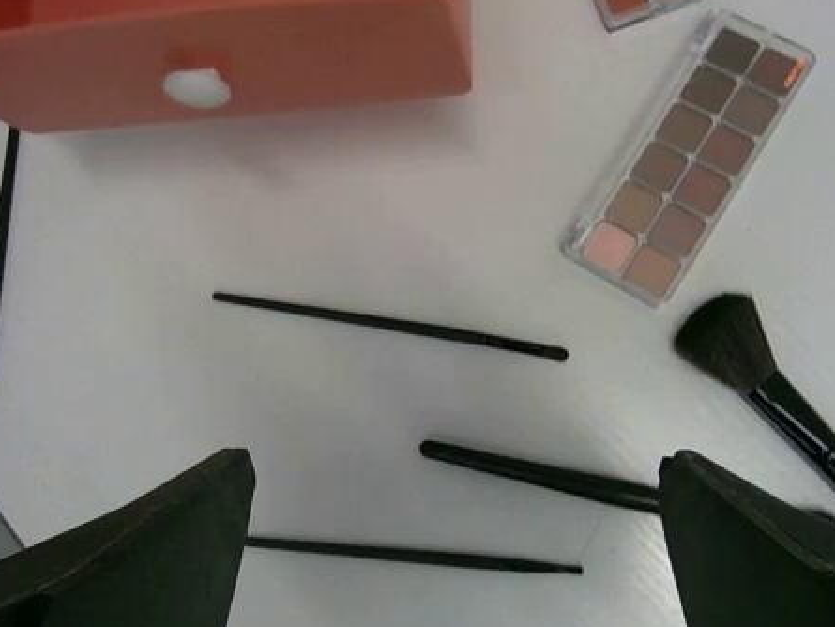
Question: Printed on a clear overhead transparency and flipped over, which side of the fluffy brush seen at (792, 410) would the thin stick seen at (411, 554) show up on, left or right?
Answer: right

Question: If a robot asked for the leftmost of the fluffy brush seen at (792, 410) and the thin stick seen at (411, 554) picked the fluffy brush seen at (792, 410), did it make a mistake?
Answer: yes

